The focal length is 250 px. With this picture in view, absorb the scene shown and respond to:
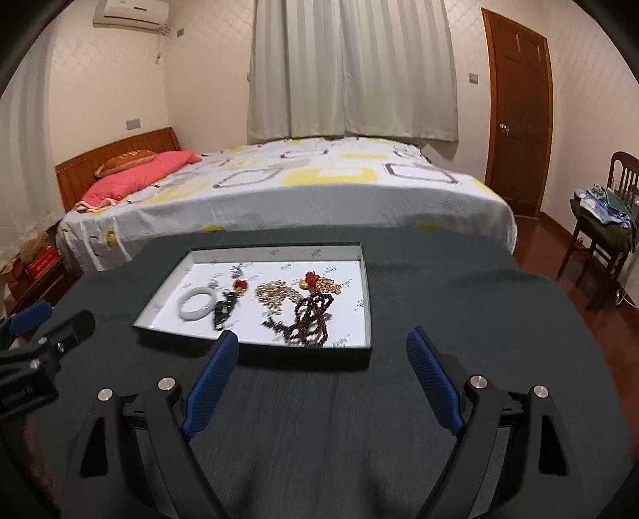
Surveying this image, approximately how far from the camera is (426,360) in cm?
9.2

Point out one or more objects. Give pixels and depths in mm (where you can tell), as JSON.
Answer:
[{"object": "red flower", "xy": [240, 285], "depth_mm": 363}, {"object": "shallow white tray", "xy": [366, 308], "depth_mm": 300}, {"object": "white bangle", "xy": [197, 306]}, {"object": "dark red bead necklace", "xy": [310, 319]}, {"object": "table", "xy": [459, 304], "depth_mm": 308}]

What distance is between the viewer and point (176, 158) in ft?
4.374

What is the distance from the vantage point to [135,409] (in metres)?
0.056

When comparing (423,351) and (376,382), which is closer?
(423,351)

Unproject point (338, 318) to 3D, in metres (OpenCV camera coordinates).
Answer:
(0.020, 0.064, 0.308)

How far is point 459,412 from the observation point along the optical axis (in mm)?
61

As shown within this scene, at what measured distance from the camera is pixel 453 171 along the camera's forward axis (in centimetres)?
175.5

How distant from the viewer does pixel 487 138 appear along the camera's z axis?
1530 millimetres

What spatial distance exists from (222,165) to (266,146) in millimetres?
574

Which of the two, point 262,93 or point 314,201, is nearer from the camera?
point 314,201

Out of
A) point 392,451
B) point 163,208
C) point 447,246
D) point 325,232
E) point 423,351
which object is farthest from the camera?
point 163,208

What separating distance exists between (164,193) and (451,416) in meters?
1.032

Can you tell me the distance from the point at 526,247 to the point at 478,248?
1567 mm

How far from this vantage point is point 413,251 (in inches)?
17.07

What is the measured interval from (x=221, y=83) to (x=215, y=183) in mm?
1578

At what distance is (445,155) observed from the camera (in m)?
1.690

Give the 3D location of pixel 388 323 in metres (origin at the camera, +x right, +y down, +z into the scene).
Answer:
(0.082, 0.069, 0.294)
